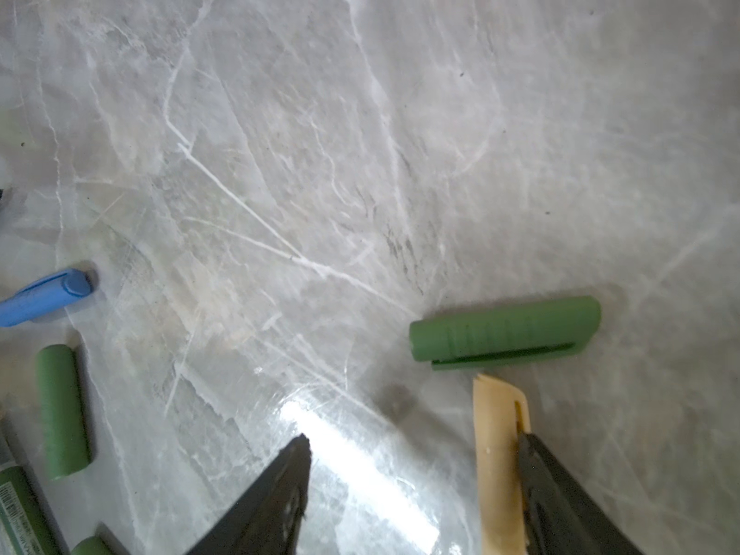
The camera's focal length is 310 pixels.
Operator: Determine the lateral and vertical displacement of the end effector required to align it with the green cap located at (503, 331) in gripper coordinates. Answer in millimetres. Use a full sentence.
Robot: To center the green cap located at (503, 331) on the tool axis, the gripper moves 30 millimetres to the right and 29 millimetres up.
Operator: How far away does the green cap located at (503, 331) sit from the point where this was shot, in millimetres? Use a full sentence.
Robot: The green cap located at (503, 331) lies at roughly 97 millimetres from the camera.
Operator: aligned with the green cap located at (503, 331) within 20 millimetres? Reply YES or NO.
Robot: NO
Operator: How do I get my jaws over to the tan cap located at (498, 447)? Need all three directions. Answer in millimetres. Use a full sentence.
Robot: The hand-frame displacement from the fingertips to the tan cap located at (498, 447) is 28 millimetres to the right, 1 millimetre up and 2 millimetres forward.
